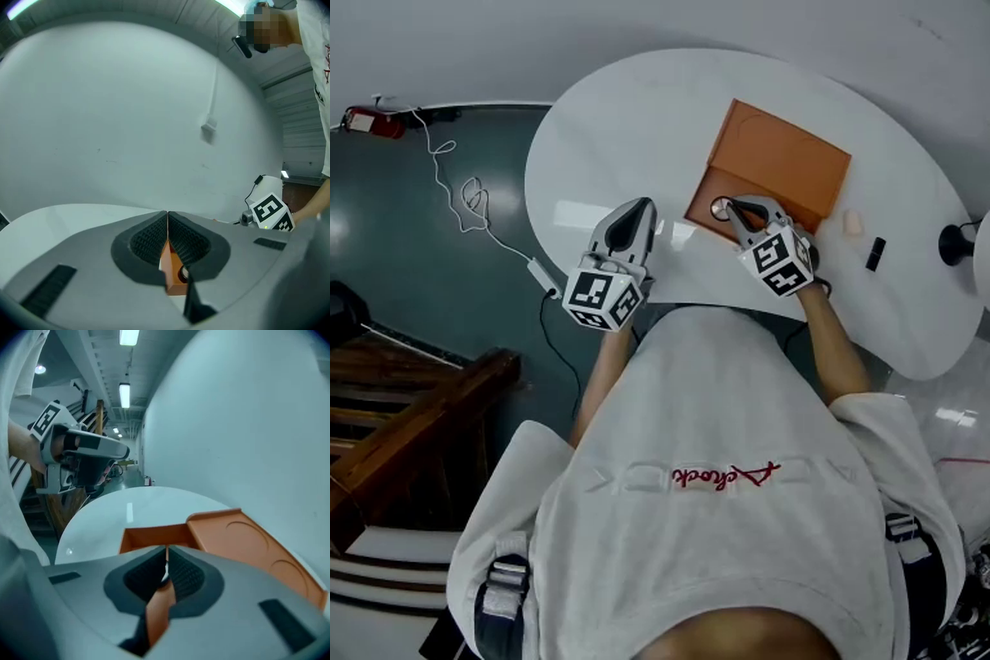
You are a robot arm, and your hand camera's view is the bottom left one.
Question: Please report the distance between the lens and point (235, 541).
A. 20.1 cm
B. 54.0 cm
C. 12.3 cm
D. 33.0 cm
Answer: C

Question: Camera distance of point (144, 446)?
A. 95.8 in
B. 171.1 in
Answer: A

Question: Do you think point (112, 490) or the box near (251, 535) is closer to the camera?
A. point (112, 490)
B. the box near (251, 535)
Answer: B

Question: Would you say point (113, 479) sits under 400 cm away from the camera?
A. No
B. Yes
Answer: B

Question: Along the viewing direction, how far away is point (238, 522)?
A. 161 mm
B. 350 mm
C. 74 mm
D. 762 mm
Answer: A

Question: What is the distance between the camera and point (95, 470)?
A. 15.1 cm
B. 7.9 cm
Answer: A

